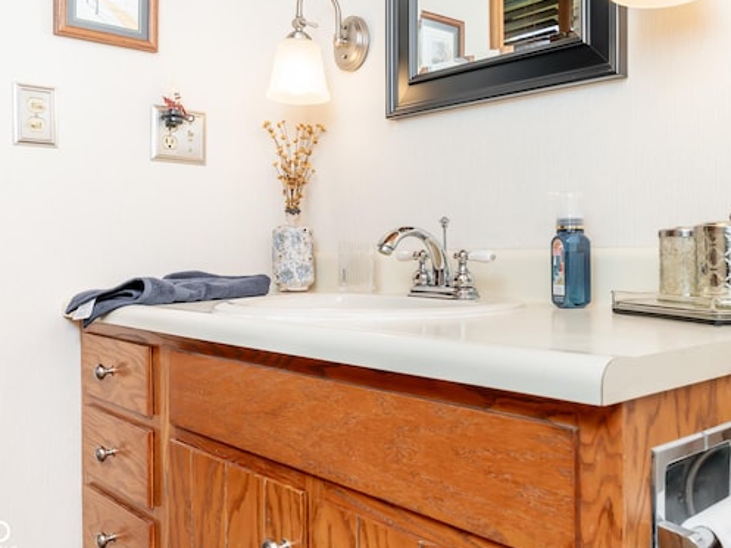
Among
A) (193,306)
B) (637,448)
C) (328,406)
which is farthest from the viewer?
(193,306)

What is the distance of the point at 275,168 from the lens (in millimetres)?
1776

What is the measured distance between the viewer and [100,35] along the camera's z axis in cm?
153

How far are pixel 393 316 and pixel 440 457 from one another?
0.27 m

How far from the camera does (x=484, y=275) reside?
1344 mm

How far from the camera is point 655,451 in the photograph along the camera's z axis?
1.80 feet

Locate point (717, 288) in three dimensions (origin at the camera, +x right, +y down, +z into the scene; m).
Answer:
(0.45, 0.02, 0.85)

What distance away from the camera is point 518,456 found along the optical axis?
588 mm

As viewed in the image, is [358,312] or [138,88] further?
[138,88]

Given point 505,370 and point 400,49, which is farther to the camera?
point 400,49

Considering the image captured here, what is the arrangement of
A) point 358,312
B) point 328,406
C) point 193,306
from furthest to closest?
point 193,306 → point 358,312 → point 328,406

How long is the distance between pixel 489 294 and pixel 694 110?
1.64ft

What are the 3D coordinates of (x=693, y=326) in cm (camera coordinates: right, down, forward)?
(37, 6, 75)

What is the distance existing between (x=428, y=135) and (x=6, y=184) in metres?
0.87

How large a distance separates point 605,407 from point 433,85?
1040 mm

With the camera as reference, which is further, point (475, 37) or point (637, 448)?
point (475, 37)

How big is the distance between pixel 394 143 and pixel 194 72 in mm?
513

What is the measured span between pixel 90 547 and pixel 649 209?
131 cm

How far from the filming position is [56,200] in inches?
58.2

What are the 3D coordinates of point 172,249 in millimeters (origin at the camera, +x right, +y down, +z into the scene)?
(-449, -58, 1630)

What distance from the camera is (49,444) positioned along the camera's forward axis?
1476 mm

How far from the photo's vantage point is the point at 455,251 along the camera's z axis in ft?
4.64

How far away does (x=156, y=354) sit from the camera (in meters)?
1.18
